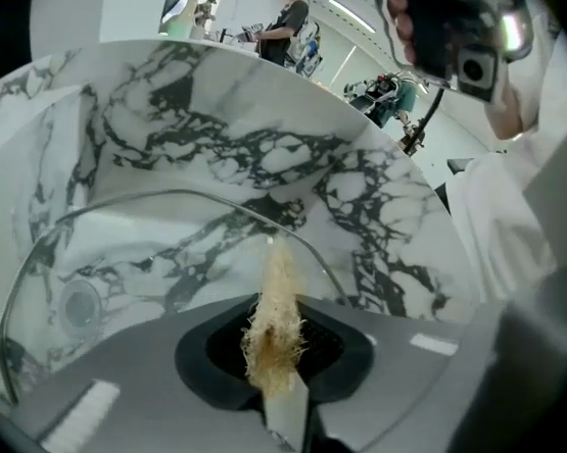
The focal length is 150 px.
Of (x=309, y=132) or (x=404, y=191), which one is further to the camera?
(x=309, y=132)

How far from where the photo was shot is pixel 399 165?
0.390 ft

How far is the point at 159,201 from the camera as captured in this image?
6.10 inches

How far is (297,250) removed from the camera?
207mm

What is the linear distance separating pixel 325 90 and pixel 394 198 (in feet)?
0.405

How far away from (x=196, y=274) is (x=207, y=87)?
18.6 centimetres

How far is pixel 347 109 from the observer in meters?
0.138

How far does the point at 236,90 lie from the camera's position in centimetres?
11.2

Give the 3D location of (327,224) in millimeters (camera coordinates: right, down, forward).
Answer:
(58, -2, 202)

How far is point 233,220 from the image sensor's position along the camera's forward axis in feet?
0.620

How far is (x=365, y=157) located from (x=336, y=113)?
0.192 feet

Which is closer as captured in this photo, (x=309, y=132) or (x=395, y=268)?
(x=395, y=268)

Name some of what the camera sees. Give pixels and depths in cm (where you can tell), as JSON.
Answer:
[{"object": "sink", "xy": [204, 96], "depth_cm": 11.0}, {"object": "scrubber", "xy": [277, 298]}]

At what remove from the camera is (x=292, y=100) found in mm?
128

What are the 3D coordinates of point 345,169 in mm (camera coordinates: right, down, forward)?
(80, -71, 183)

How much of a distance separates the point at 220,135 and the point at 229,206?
0.091 metres

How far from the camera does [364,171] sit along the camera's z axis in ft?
0.515

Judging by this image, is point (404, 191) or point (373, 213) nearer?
point (404, 191)
